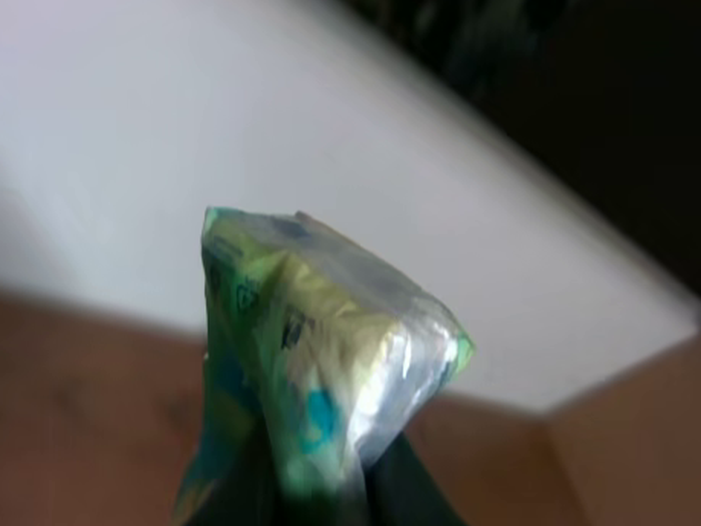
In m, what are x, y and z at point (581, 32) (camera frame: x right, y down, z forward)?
(0.175, -0.175, 0.390)

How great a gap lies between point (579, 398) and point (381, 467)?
109.2 cm

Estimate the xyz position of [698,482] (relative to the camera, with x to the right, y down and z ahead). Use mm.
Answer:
(557, 352, 829)

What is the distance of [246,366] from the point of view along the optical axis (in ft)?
0.310

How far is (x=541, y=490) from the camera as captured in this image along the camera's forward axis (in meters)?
0.935

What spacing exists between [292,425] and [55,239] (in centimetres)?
43.2

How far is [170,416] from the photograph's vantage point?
498 mm

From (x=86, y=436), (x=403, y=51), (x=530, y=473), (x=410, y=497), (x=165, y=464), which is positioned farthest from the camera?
(x=530, y=473)

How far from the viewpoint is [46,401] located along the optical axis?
1.388 feet

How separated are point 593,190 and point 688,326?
0.486m

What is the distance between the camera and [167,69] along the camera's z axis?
1.099 feet

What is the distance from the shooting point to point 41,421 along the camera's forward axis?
1.347ft

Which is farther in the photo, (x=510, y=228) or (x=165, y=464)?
(x=510, y=228)

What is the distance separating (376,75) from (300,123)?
6.9 centimetres

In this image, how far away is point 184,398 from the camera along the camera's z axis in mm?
523

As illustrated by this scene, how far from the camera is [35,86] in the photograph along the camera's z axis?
0.320 m

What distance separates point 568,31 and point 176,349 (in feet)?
1.586

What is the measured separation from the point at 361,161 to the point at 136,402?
32.3 cm

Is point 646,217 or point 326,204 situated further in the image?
point 646,217

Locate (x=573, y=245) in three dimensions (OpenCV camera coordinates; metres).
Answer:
(0.264, -0.021, 0.611)

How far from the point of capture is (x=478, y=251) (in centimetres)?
57.9

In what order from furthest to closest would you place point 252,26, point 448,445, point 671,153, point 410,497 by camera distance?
point 448,445 > point 671,153 > point 252,26 > point 410,497
